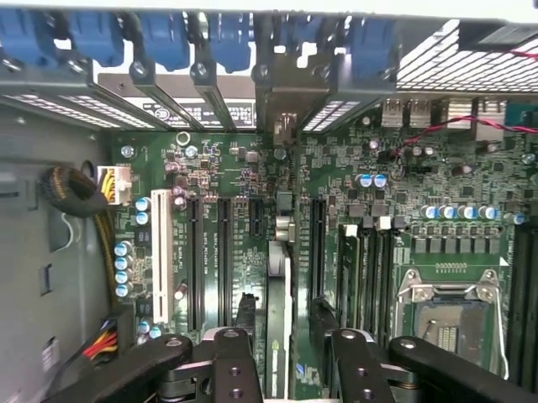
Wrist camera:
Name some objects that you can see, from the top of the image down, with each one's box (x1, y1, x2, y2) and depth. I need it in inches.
- blue plastic clip: [0, 8, 59, 68], 3.7 in
- blue plastic clip: [70, 11, 124, 67], 3.7 in
- blue plastic clip: [140, 13, 190, 71], 3.7 in
- blue plastic clip: [208, 13, 251, 73], 3.7 in
- blue plastic clip: [279, 15, 323, 54], 4.0 in
- blue plastic clip: [347, 18, 394, 80], 3.8 in
- green computer motherboard: [113, 110, 538, 399], 8.7 in
- white power connector: [98, 165, 132, 205], 7.7 in
- black cable bundle: [40, 166, 114, 303], 6.2 in

